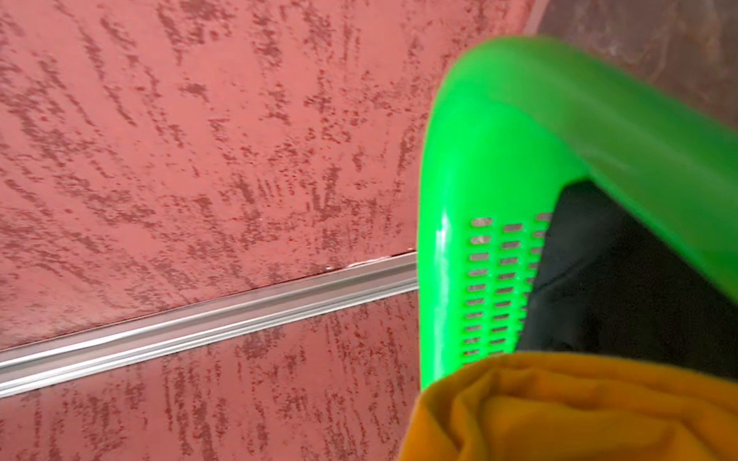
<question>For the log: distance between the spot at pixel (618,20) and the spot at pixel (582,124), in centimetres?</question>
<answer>14.1 centimetres</answer>
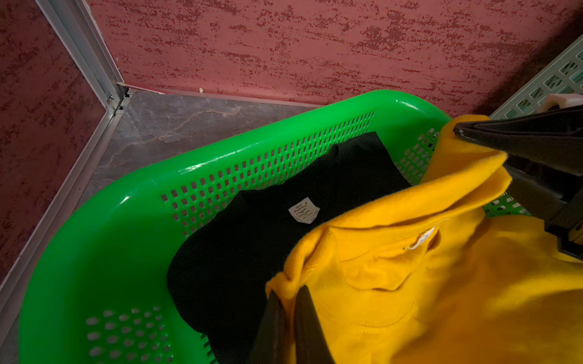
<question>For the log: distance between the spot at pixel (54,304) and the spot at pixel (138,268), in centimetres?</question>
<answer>5.2 centimetres</answer>
